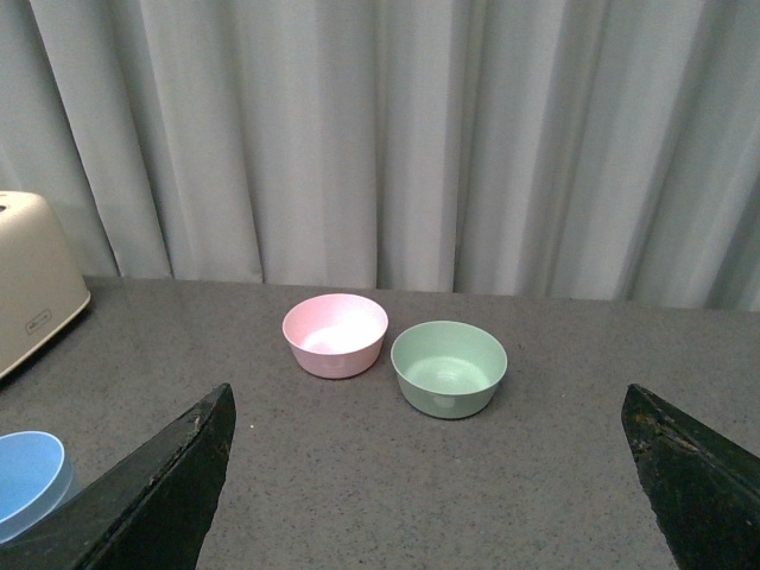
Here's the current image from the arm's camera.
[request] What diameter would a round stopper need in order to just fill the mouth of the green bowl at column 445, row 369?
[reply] 110 mm.
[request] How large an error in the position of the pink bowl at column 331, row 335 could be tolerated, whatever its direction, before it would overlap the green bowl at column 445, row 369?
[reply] 13 mm.
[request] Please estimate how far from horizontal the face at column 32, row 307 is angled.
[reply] 90°.
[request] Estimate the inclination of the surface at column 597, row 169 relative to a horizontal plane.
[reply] 88°.
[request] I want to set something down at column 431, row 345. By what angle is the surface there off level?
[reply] 66°.
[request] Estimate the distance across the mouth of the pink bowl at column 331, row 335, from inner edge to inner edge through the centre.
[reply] 118 mm.
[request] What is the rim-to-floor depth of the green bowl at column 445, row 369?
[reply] 43 mm.
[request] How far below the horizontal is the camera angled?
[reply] 29°.
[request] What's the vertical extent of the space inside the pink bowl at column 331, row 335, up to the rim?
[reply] 45 mm.
